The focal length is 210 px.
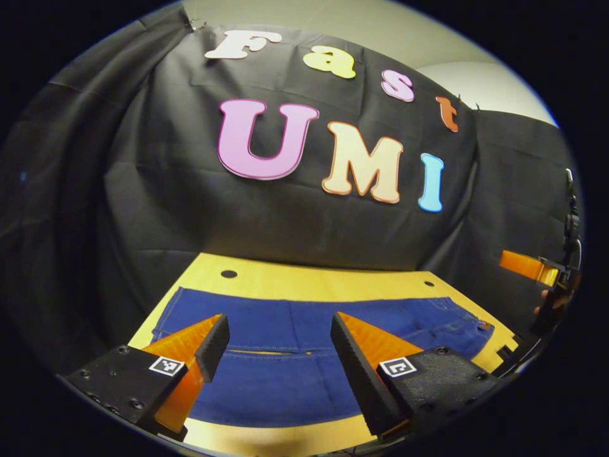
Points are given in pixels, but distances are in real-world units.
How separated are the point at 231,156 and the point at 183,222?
1.048ft

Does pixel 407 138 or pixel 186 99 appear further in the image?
pixel 407 138

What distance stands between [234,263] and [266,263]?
0.119 m

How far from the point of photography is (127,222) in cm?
56.8

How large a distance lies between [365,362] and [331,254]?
69.1 cm

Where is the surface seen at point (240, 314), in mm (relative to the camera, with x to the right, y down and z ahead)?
(-140, 220, 403)

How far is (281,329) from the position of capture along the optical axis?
14.93 inches

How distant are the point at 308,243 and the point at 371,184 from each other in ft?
1.112

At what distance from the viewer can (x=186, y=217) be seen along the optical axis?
636 millimetres

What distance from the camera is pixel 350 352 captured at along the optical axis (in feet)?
0.299

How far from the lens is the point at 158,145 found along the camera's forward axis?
0.530 meters

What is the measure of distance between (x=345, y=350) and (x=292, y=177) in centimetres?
61.6

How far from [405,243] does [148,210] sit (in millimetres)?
1043

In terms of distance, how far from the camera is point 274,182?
644mm

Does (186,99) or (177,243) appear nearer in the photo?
(186,99)

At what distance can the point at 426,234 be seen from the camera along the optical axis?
803mm

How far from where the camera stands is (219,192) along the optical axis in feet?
2.053

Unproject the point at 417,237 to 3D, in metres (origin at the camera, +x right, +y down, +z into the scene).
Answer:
(0.497, 0.039, 0.796)

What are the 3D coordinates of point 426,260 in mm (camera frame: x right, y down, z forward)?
(605, 172, 859)

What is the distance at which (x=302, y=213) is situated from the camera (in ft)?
2.267
